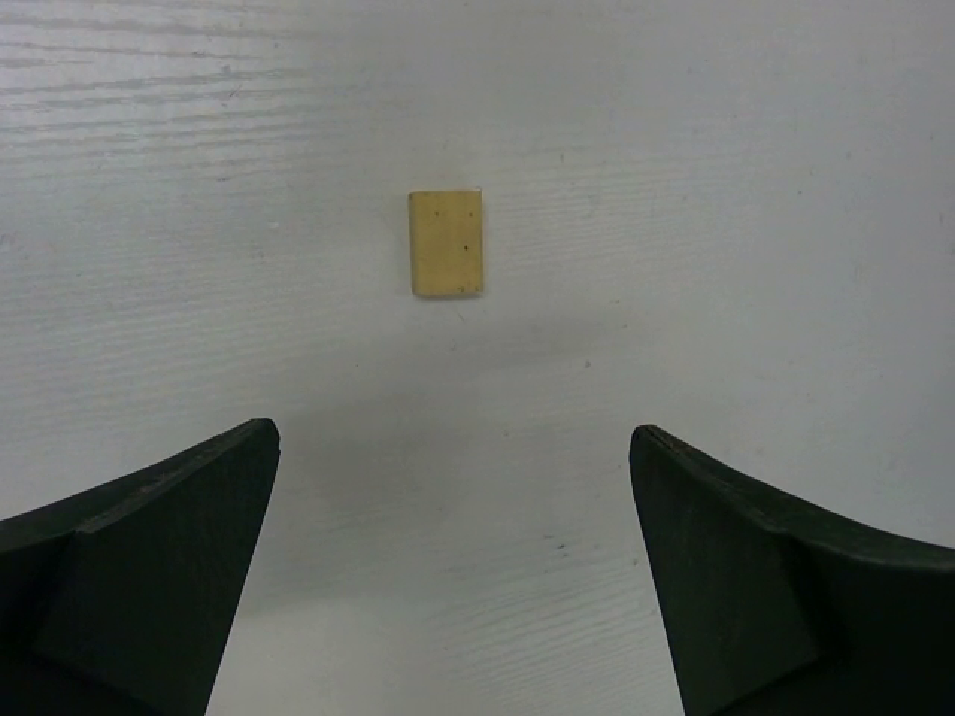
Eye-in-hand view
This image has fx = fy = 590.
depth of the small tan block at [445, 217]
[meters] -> 0.181 meters
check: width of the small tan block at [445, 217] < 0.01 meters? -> no
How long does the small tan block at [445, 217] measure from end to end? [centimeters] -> 3.2 centimeters
